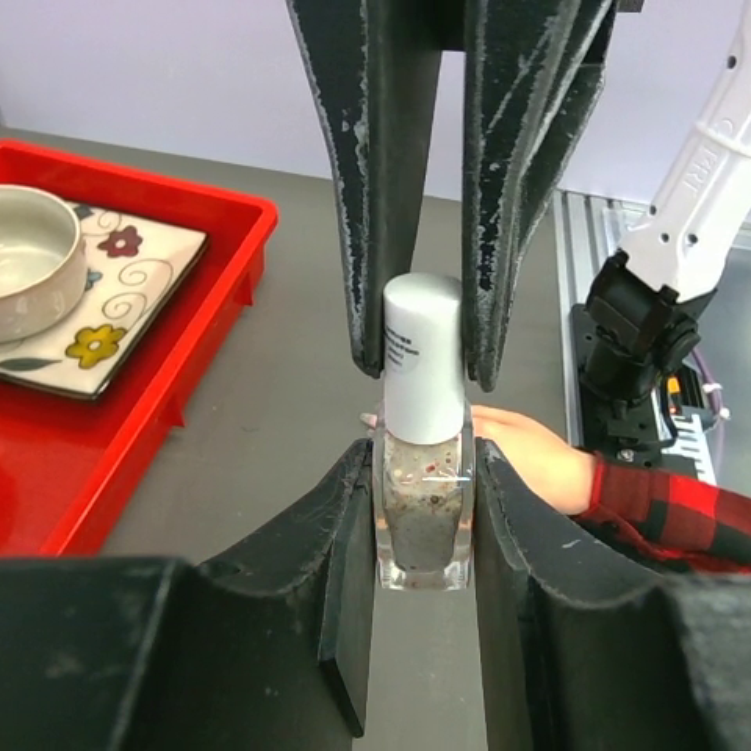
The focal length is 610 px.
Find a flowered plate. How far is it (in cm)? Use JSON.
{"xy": [140, 258], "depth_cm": 56.9}
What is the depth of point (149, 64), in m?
0.69
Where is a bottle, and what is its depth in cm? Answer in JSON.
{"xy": [424, 446], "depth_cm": 12.0}
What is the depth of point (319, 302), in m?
0.60
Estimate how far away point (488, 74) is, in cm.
8.7
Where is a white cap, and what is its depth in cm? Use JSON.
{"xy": [424, 371], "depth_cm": 11.2}
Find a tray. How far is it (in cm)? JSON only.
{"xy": [39, 473], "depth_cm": 45.2}
